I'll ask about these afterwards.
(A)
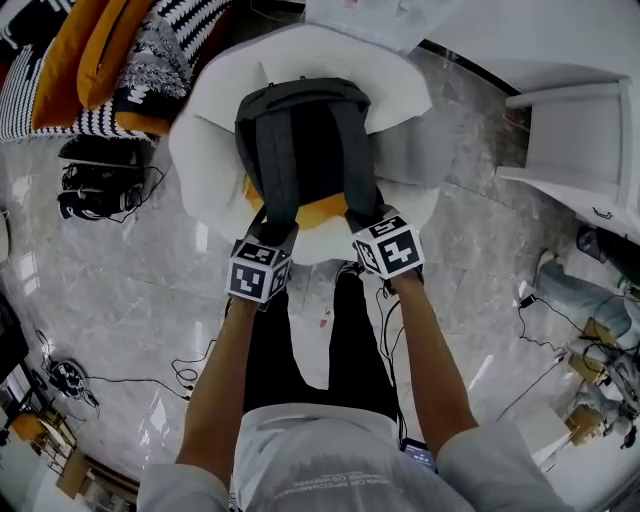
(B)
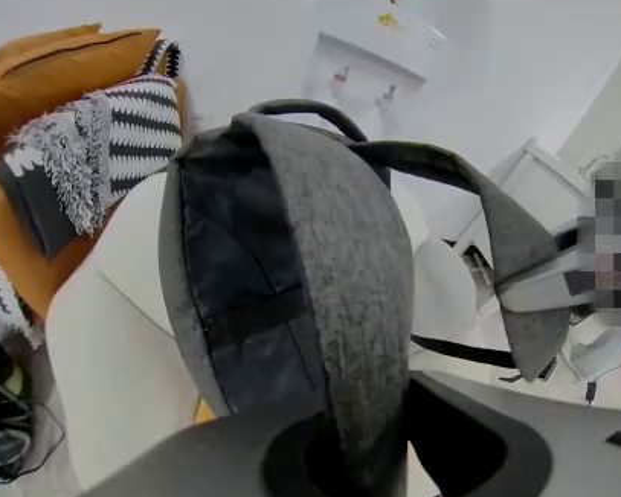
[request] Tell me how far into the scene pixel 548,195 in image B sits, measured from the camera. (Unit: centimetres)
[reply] 60.5
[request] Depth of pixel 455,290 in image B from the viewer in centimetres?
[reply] 45.0
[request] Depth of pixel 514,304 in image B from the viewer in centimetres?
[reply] 11.2
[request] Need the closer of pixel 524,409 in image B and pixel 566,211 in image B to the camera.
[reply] pixel 524,409 in image B
